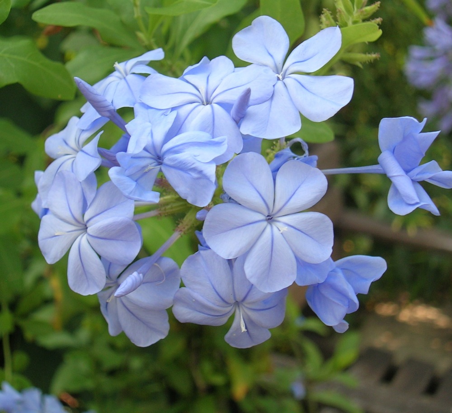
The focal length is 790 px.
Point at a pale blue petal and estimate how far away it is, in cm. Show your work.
Location: (319, 94)
Edge pixels: (289, 92), (350, 96)
Apparent span = sqrt((350 - 289)^2 + (96 - 92)^2) = 61 px
True span: about 1.2 cm
Depth = focal length * true span / apparent span = 790 * 1.2 / 61 = 15.5 cm
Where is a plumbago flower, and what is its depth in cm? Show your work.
Location: (270, 220)
Edge pixels: (255, 153), (284, 287)
Apparent span = sqrt((284 - 255)^2 + (287 - 153)^2) = 137 px
True span: about 2.7 cm
Depth = focal length * true span / apparent span = 790 * 2.7 / 137 = 15.6 cm
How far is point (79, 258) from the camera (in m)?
0.163
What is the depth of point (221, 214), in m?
0.153
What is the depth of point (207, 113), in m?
0.158
